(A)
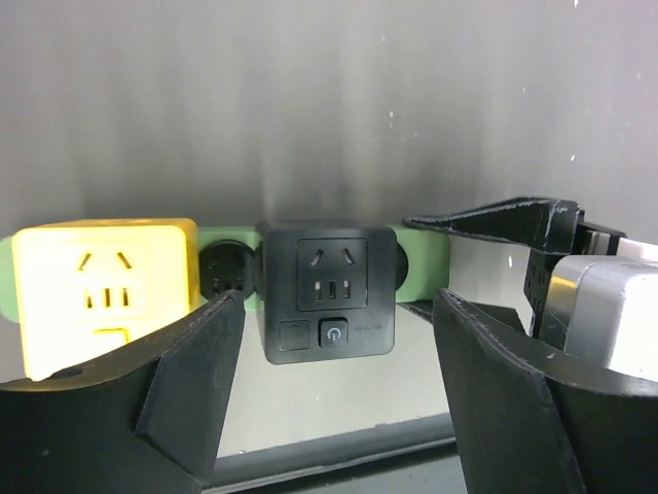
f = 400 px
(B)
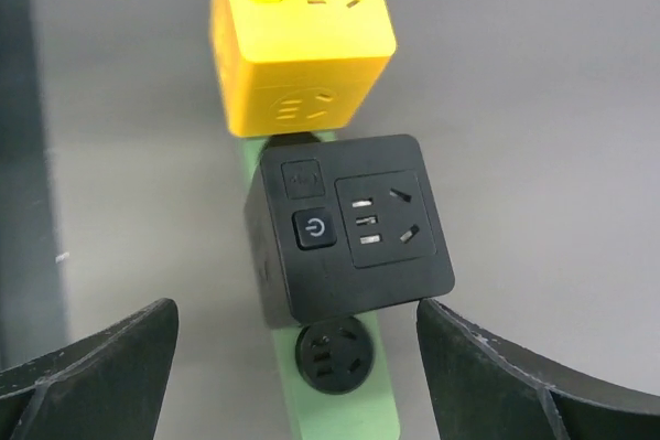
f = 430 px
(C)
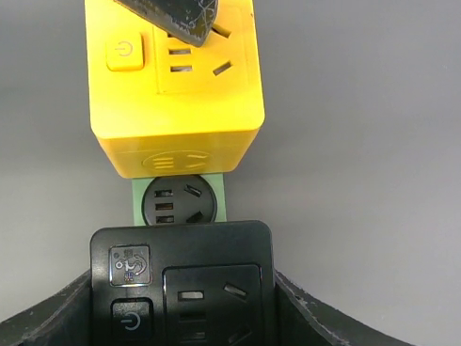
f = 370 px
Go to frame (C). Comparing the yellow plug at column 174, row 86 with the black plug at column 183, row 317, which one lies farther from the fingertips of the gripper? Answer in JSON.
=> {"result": "yellow plug"}
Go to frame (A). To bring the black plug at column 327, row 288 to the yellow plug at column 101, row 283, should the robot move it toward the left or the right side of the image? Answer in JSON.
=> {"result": "left"}
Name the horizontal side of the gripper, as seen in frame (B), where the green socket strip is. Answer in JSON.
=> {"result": "right"}
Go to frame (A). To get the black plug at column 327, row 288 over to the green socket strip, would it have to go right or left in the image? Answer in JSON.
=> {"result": "right"}
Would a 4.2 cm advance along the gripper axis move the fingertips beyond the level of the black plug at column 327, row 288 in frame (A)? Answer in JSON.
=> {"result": true}
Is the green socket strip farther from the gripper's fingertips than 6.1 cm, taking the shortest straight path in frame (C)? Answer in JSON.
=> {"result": false}
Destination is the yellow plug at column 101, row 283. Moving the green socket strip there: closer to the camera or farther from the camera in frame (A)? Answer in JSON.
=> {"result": "closer"}
